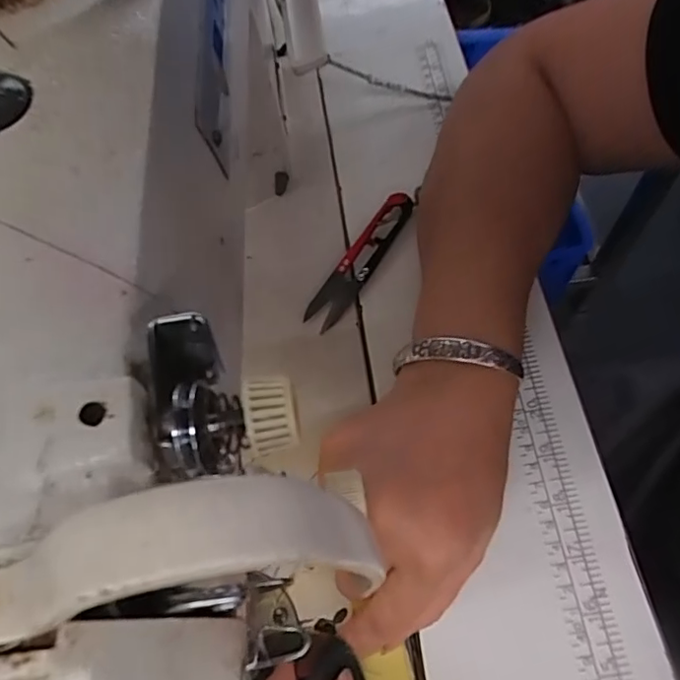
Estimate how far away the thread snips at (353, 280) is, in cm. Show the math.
Edges: (414, 199), (320, 332)
Physical span: about 10.3 cm
Span in pixels = sqrt((414 - 320)^2 + (332 - 199)^2) = 163 px
Focal length: about 580 px
Distance from the camera = focal length * physical span / span in pixels = 580 * 10.3 / 163 = 36.7 cm
